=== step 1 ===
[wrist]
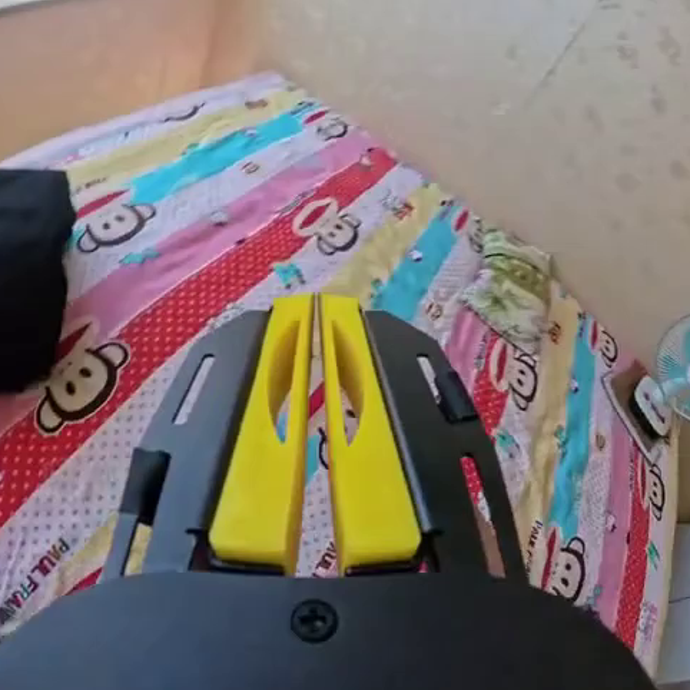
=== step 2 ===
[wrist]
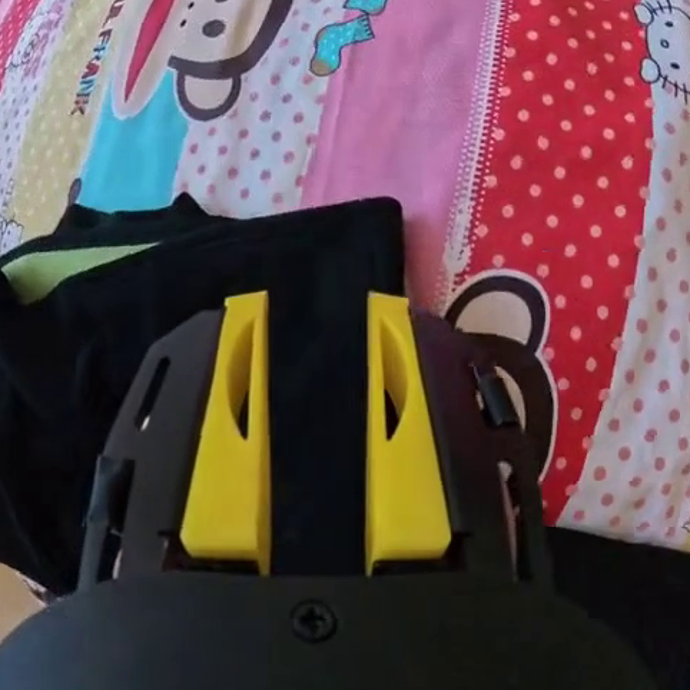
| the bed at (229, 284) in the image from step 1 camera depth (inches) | 31.4 |
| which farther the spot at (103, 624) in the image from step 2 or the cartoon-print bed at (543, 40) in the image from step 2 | cartoon-print bed at (543, 40) in the image from step 2 |
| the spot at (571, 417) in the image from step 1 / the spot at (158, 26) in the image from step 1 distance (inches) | 75.8 |
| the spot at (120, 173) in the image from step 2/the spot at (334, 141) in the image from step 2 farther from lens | spot at (120, 173) in the image from step 2 |
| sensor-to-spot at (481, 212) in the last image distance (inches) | 8.4 |
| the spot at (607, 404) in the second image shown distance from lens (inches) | 8.1 |
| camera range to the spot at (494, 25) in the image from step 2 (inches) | 7.7 |
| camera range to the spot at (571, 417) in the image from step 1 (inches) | 40.5 |
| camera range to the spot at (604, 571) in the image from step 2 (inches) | 7.6 |
